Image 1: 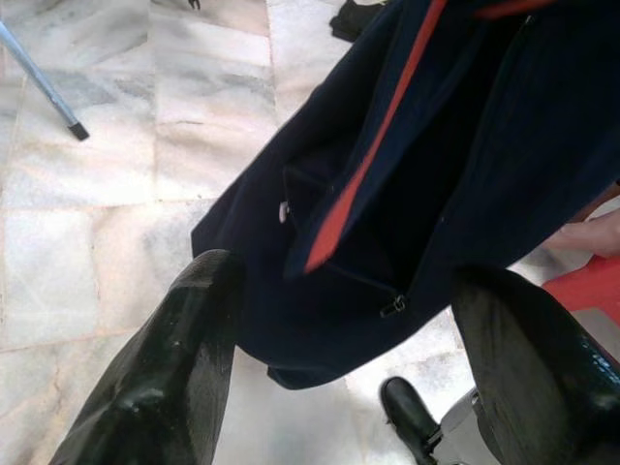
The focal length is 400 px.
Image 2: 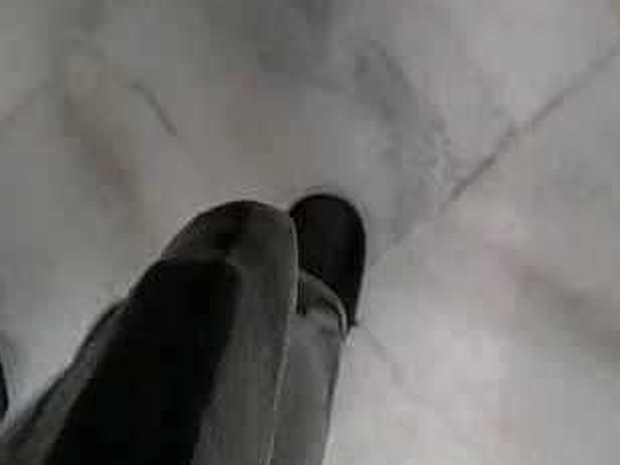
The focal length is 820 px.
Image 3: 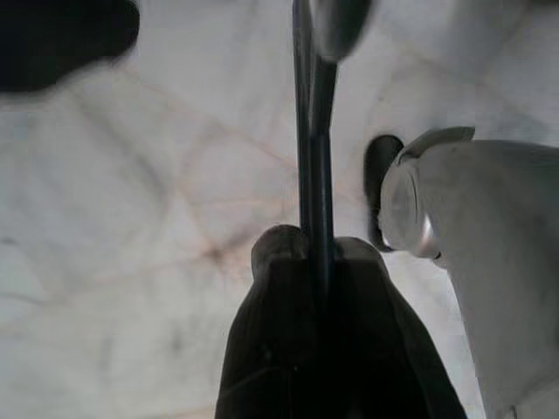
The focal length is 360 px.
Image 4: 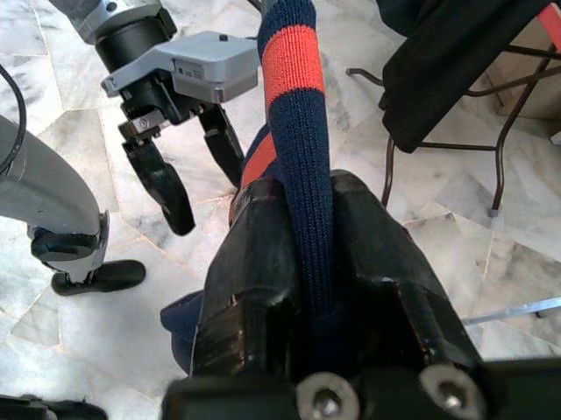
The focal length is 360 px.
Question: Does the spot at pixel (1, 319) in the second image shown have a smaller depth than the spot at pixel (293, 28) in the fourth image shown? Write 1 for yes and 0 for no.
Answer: 0

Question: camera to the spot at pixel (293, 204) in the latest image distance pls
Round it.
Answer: About 7 centimeters.

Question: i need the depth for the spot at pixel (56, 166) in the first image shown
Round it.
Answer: About 79 centimeters.

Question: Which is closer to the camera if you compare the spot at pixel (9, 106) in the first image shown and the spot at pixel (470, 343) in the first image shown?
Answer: The spot at pixel (470, 343) in the first image shown.

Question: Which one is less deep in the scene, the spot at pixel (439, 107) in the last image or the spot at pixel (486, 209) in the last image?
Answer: The spot at pixel (439, 107) in the last image.

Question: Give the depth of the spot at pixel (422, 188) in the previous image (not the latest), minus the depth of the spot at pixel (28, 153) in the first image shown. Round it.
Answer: -50 centimeters.

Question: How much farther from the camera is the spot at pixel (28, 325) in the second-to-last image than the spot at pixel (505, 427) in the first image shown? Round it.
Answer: 78 centimeters.

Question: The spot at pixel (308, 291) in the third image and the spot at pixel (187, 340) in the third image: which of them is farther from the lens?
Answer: The spot at pixel (187, 340) in the third image.

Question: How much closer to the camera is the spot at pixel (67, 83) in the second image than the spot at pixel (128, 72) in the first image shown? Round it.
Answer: 32 centimeters.

